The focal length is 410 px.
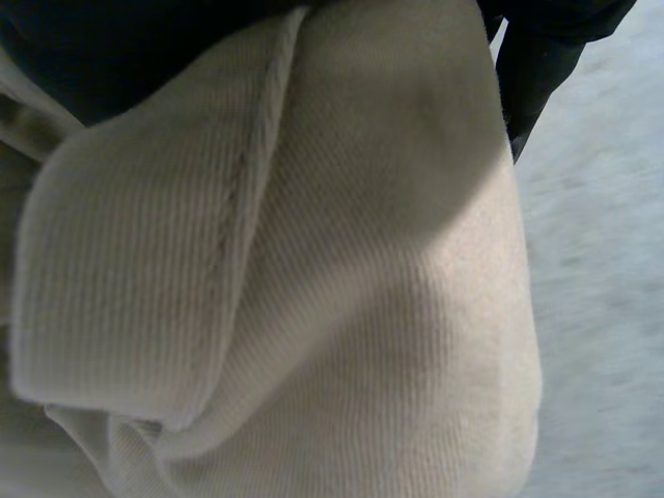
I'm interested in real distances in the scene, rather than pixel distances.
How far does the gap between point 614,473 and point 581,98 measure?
0.497 m

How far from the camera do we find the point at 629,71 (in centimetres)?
60.4

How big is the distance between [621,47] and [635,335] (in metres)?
0.432

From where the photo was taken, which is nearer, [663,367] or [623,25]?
[663,367]

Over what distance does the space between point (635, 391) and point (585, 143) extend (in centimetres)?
33.2

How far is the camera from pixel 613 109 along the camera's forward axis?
0.587m

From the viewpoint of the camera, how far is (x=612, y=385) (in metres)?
0.490

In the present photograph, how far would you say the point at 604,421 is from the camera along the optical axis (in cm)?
48.0

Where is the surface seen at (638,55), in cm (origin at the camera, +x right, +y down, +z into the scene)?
(46.7, -28.7, 61.0)

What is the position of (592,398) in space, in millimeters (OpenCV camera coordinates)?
(318, 184, 486)

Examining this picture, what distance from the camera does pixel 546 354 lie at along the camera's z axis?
501 millimetres

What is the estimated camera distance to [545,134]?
1.900 ft

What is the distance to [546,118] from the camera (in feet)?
1.921

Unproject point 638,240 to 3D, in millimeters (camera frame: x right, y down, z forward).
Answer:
(411, -7, 536)

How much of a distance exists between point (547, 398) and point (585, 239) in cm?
21.4

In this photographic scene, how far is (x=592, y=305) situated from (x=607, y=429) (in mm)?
145

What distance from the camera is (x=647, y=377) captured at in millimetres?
492

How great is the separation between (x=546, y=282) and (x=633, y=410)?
0.175 metres

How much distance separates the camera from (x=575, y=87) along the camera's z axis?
598mm

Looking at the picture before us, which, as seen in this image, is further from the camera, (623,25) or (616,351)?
(623,25)

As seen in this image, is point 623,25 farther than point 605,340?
Yes
